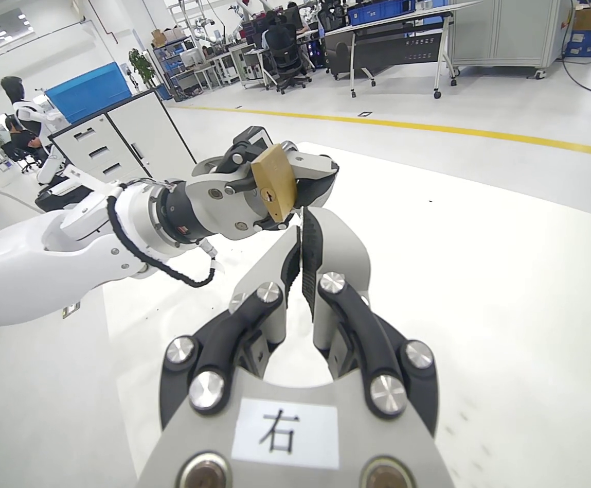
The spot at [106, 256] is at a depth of 0.7 ft.
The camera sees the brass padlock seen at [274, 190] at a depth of 0.6 ft.
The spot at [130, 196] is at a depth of 0.7 ft.
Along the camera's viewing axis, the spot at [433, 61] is 7.0 ft out.
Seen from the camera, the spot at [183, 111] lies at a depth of 15.8 ft.
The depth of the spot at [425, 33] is 6.8 ft.
